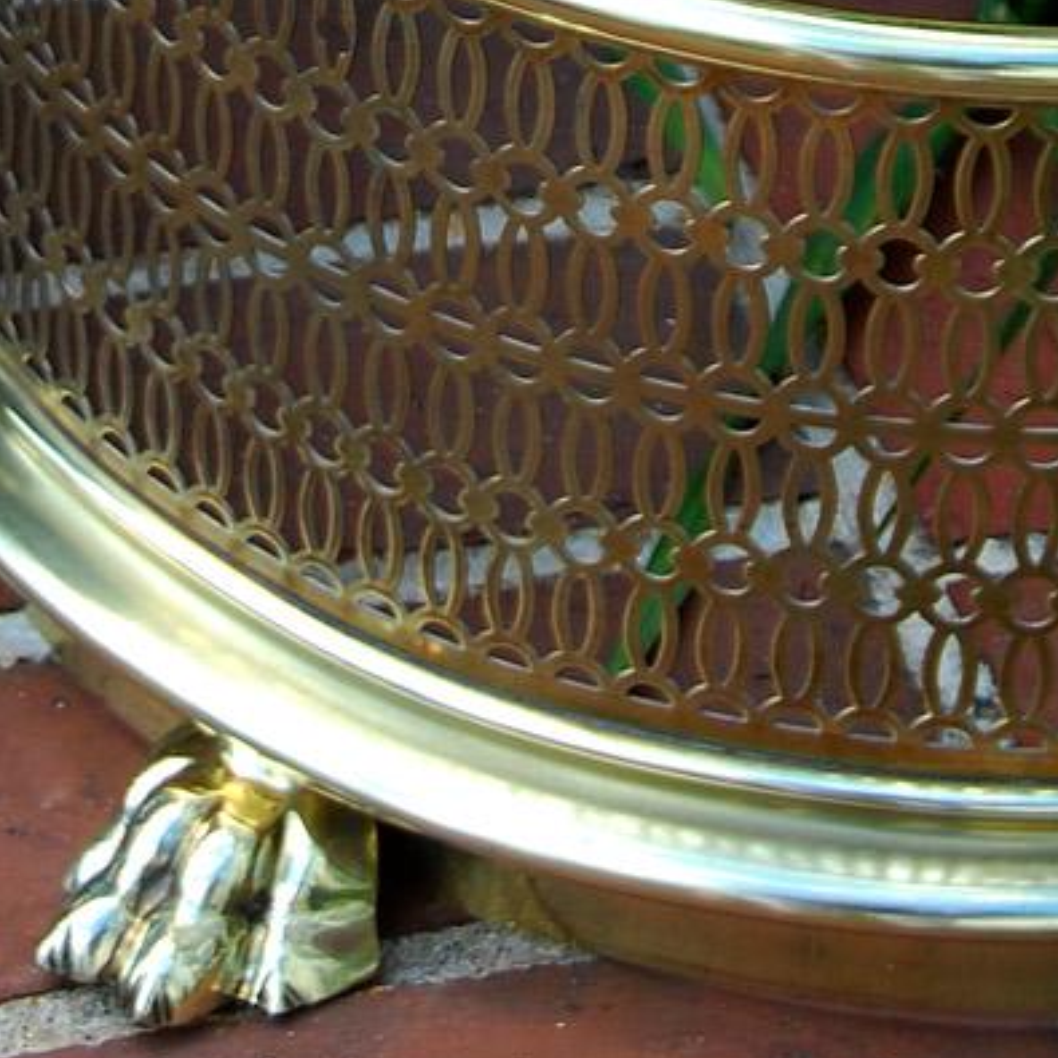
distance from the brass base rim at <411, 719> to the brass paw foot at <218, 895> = 0.05 m
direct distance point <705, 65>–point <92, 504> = 0.20 m
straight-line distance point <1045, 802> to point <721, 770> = 0.06 m
